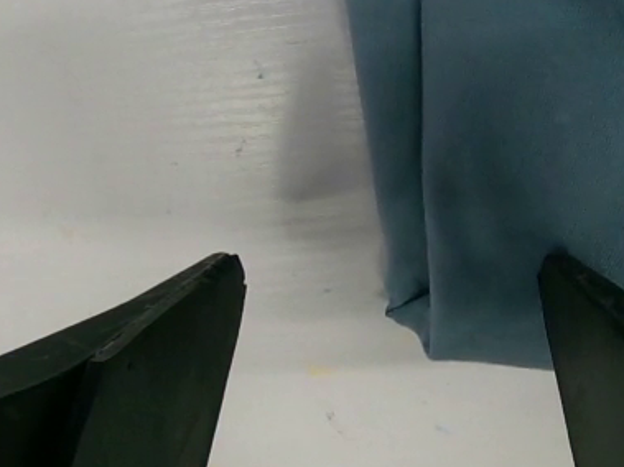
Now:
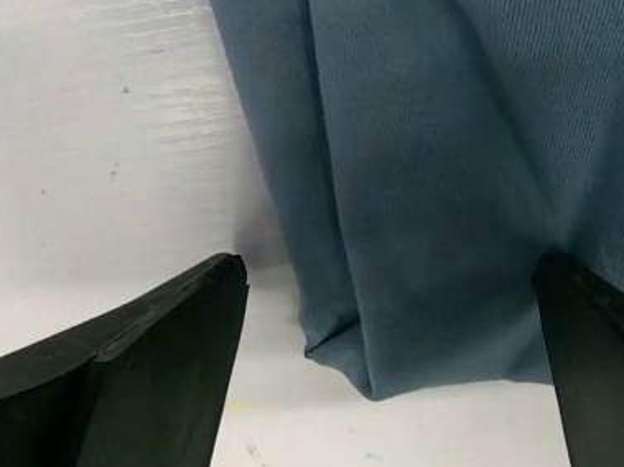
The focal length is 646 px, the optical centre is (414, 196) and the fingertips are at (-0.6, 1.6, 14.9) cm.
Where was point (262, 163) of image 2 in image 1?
[368, 139]
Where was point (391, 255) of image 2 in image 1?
[464, 227]
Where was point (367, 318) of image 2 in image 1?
[436, 287]
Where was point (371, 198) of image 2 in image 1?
[455, 171]
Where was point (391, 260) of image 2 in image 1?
[463, 232]
